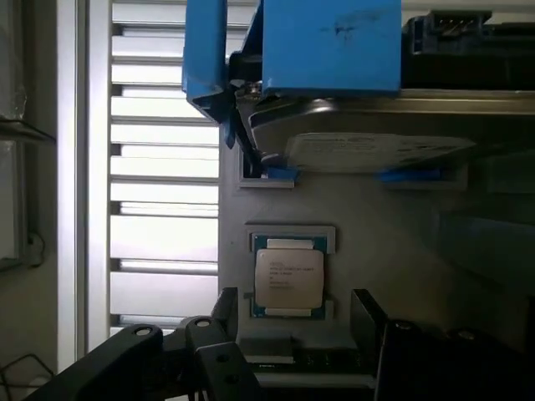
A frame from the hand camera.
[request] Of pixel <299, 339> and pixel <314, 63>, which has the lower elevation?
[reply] Pixel <299, 339>
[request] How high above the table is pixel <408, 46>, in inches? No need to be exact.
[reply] 6 in
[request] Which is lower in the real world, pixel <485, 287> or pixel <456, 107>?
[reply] Pixel <485, 287>
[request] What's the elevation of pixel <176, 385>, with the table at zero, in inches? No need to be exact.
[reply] 5 in
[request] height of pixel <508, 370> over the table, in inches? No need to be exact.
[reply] 5 in
